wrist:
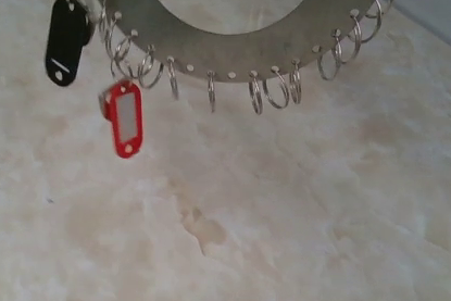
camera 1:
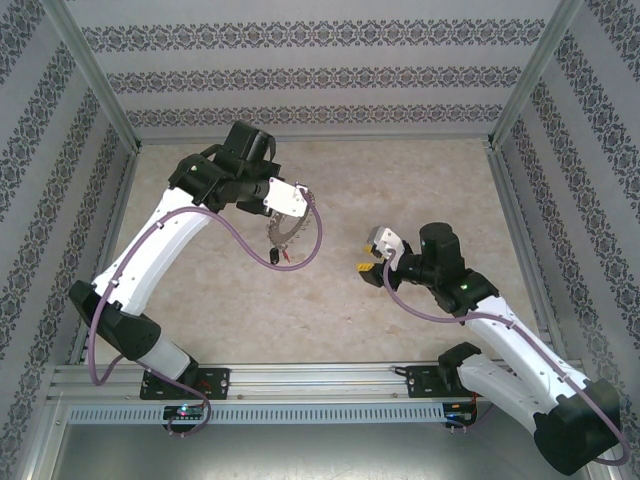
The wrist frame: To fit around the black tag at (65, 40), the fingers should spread 21 mm.
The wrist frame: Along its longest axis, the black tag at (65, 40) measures 46 mm.
